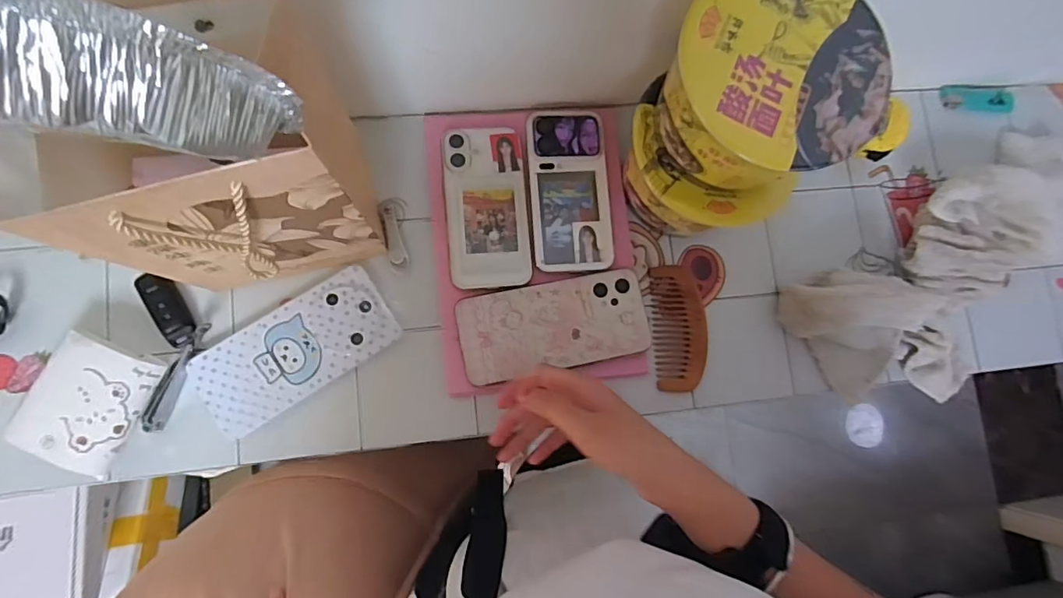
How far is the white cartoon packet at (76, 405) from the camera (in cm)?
40.4
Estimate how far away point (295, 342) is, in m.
0.430
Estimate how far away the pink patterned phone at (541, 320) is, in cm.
44.5
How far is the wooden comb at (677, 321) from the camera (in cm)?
47.4
